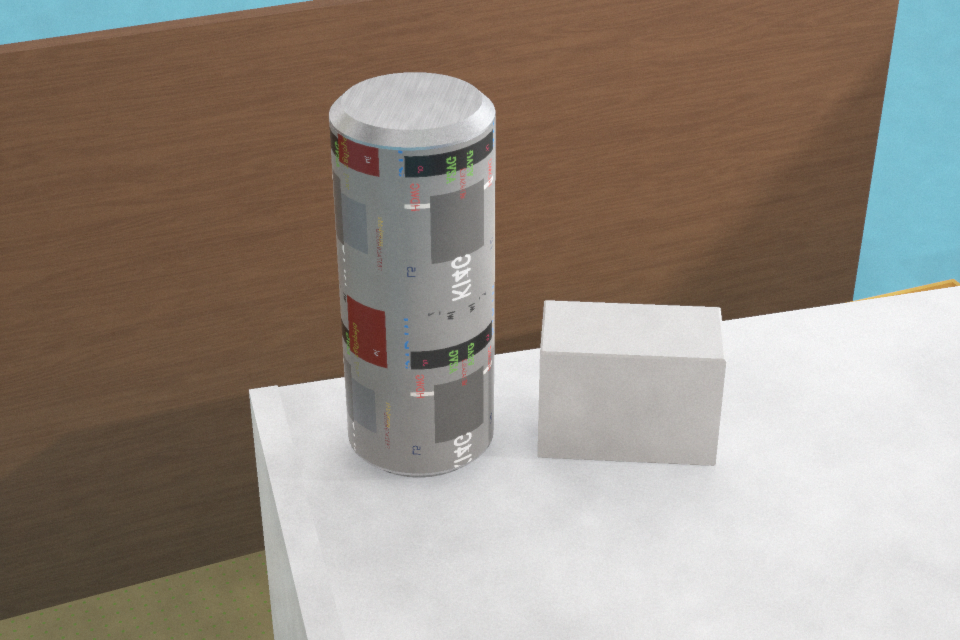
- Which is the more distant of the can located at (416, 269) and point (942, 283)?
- point (942, 283)
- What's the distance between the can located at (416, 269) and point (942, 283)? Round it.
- 102 cm
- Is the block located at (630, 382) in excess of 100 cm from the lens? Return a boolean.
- false
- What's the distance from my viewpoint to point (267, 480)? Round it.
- 54 cm
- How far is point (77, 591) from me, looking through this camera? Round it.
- 146 cm
